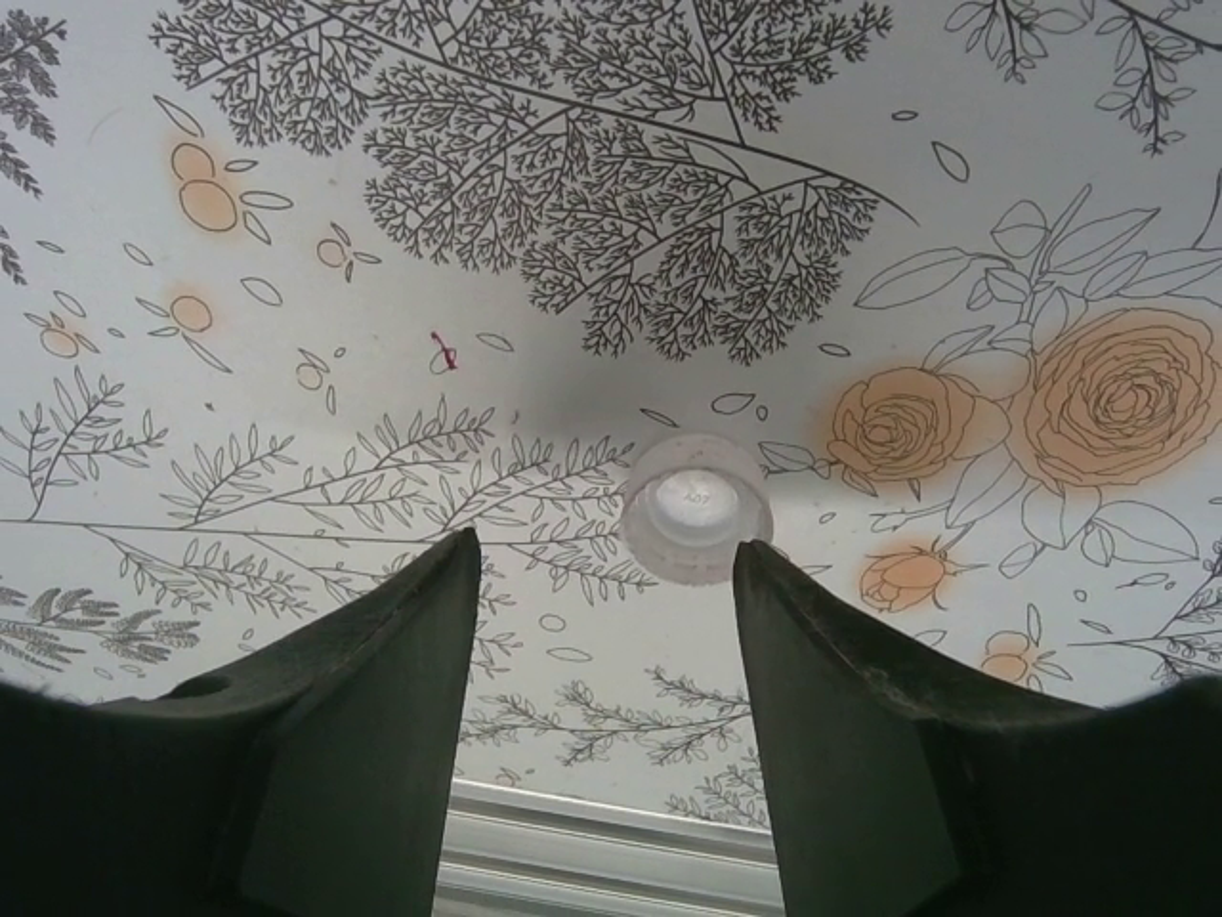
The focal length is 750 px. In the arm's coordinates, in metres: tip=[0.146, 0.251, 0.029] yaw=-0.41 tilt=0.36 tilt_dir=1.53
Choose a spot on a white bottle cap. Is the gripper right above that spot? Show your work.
White bottle cap: pixel (695, 509)
Going straight down, the gripper lands at: (619, 495)
Error right in the image ≈ 0.017 m
Error up in the image ≈ -0.002 m
Image right, in the arm's axes = (cos(yaw), sin(yaw)) = (cos(-0.41), sin(-0.41)) = (0.917, -0.399)
Image up, in the arm's axes = (-sin(yaw), cos(yaw)) = (0.399, 0.917)
Move = error right · image right + error up · image up = 0.017 · (0.917, -0.399) + (-0.002) · (0.399, 0.917) = (0.015, -0.009) m
New position = tip + move = (0.146, 0.251) + (0.015, -0.009) = (0.161, 0.242) m
Distance to move = √(0.015² + (-0.009)²) = 0.017 m
Lined up (within 0.02 m)? 0.017 < 0.02, so yes
